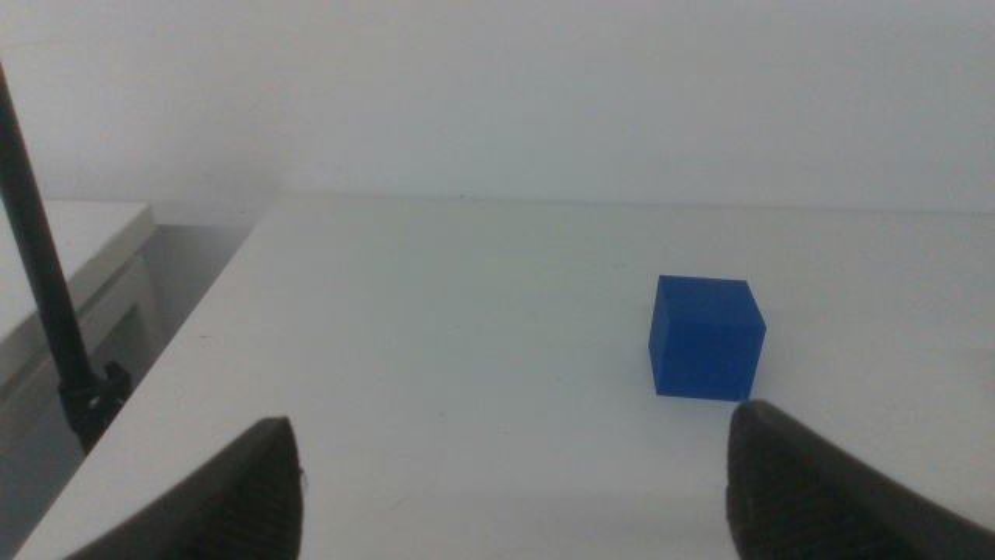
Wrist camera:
**Question:** Tell me whether the dark stand pole or the blue cube is closer to the end effector's fingertips.
**Answer:** The blue cube

